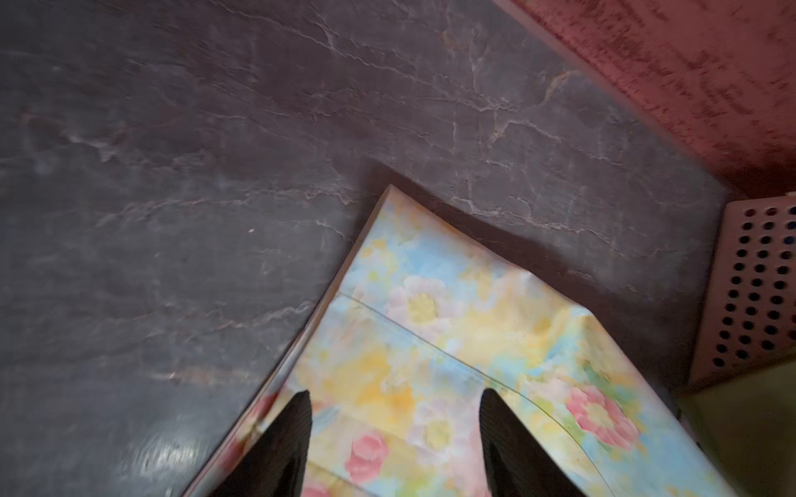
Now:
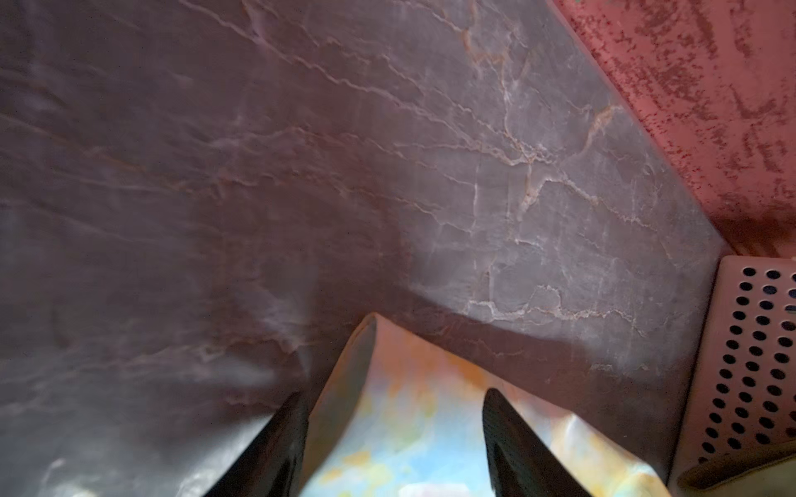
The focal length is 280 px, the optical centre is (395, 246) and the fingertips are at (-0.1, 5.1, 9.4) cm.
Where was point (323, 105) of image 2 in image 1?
[361, 76]
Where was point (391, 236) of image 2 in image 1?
[400, 149]
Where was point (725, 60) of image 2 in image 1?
[652, 26]
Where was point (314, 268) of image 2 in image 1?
[358, 161]
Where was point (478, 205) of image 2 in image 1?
[456, 135]
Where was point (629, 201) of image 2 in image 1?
[595, 143]
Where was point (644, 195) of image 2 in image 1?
[612, 139]
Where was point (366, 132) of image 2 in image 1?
[384, 90]
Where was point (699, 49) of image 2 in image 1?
[630, 21]
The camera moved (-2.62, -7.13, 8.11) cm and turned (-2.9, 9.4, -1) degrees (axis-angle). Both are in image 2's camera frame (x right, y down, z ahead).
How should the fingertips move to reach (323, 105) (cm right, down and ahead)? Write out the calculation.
Same point in image 1: (361, 76)
Lens distortion: small, but non-square pixels can throw off triangulation
Depth ≈ 9.5 cm
Right of the camera ≈ -2.4 cm
Down from the camera ≈ -4.5 cm
Offset = (right, down, depth) − fingertips = (-2.4, -4.5, 9.5) − (-0.1, 5.1, 9.4) = (-2.3, -9.6, 0.1) cm
If I closed now, would that point be between the fingertips? no
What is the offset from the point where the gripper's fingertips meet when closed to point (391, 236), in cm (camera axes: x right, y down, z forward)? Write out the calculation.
Same point in image 1: (400, 149)
Lens distortion: small, but non-square pixels can throw off triangulation
Depth ≈ 11.3 cm
Right of the camera = (x − centre x) × depth / focal length = (391 − 395) × 11.3 / 280 = -0.2 cm
Down from the camera = (y − centre y) × depth / focal length = (236 − 246) × 11.3 / 280 = -0.4 cm
Offset = (right, down, depth) − fingertips = (-0.2, -0.4, 11.3) − (-0.1, 5.1, 9.4) = (-0.1, -5.5, 1.9) cm
If I closed now, would that point be between the fingertips? no
